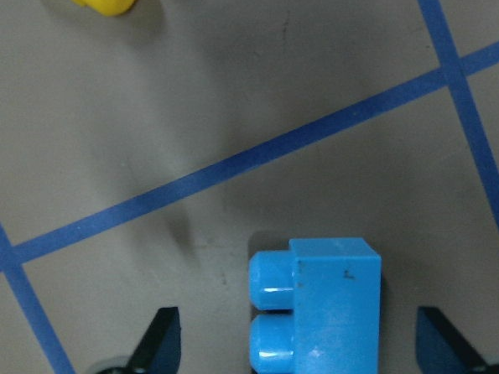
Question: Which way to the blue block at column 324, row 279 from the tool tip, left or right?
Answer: right

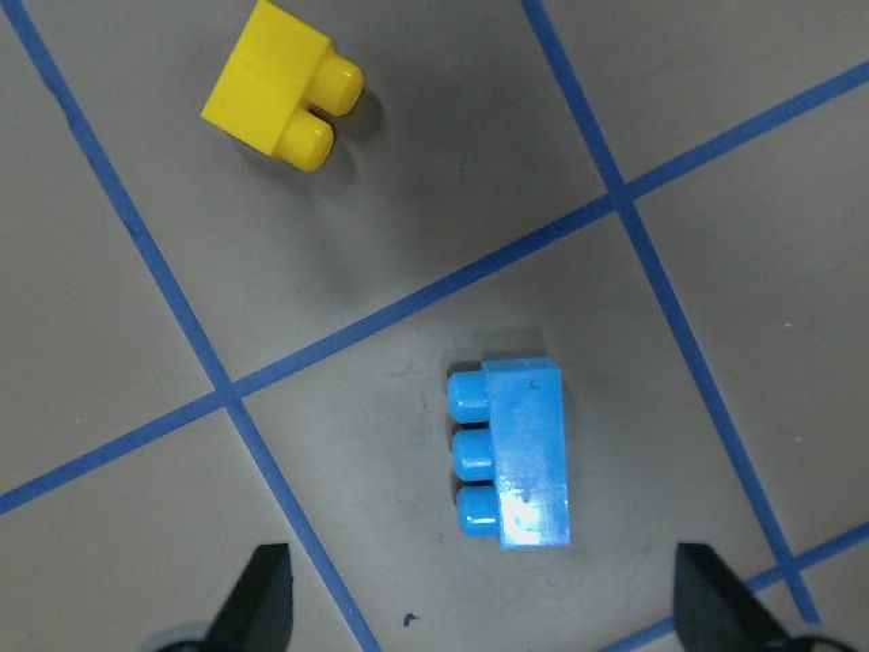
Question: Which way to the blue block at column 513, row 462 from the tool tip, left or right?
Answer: right

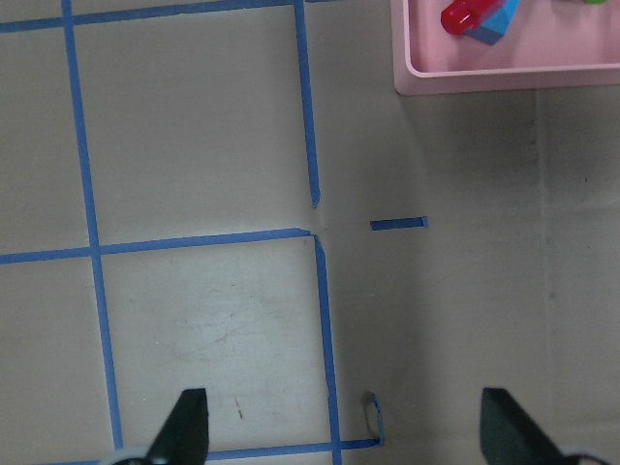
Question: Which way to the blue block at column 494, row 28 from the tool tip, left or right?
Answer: right

